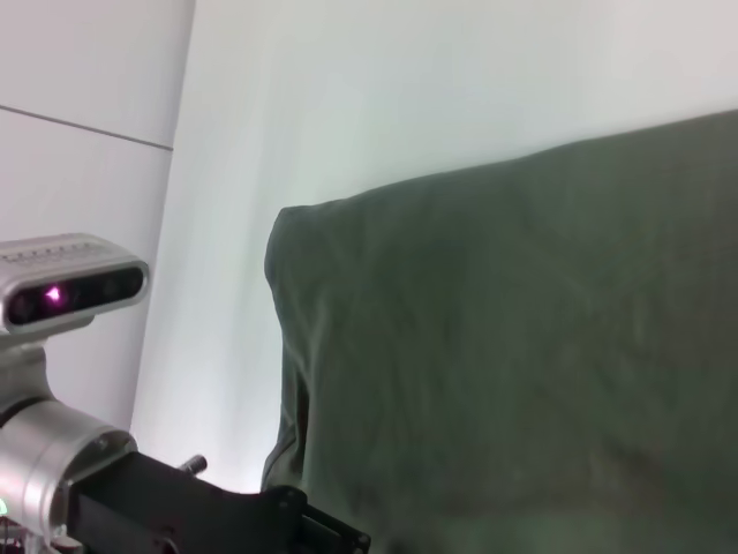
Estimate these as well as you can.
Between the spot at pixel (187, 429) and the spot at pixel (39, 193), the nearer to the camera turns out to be the spot at pixel (187, 429).
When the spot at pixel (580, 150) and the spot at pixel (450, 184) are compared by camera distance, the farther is the spot at pixel (450, 184).
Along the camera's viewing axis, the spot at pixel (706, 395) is 0.240 metres out.
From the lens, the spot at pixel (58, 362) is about 0.809 metres away.
